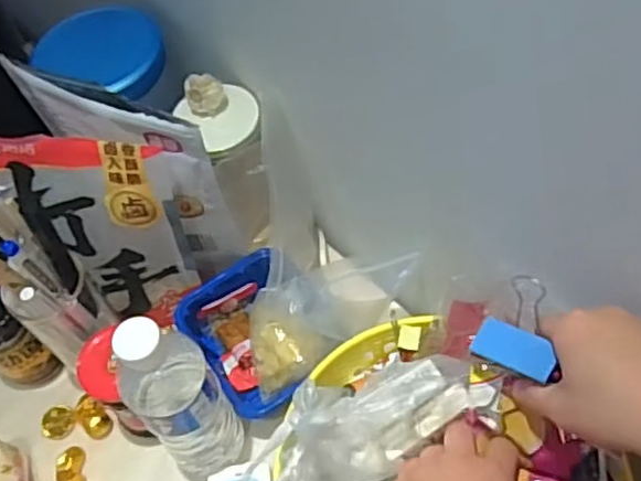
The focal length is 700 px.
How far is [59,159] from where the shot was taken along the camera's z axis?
0.58m

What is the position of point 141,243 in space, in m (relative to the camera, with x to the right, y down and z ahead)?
(-0.162, 0.003, 0.634)

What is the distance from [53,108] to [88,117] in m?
0.04

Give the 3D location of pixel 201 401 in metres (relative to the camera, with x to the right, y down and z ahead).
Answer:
(-0.089, 0.120, 0.521)

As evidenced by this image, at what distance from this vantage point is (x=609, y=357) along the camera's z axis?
36.3 centimetres

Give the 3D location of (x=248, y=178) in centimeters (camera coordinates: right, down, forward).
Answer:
(-6.9, -6.0, 67.9)

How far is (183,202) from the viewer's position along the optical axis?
2.029ft

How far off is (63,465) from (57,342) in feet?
0.41

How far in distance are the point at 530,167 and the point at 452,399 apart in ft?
1.85

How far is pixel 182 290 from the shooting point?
0.70 metres

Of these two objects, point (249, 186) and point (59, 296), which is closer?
point (59, 296)

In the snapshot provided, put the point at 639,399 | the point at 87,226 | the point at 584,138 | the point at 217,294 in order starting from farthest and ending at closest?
the point at 584,138
the point at 217,294
the point at 87,226
the point at 639,399

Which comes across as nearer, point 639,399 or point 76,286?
point 639,399

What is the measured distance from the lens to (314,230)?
2.524 feet

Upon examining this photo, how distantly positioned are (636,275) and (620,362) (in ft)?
1.81

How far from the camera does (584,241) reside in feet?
2.99

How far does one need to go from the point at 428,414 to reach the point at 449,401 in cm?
1.7

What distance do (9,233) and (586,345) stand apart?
429 millimetres

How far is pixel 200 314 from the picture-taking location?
699 mm

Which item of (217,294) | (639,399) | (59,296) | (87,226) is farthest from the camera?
(217,294)

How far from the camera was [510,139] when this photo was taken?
970 millimetres

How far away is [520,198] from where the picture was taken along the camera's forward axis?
970 millimetres

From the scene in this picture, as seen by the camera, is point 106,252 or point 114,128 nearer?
point 114,128
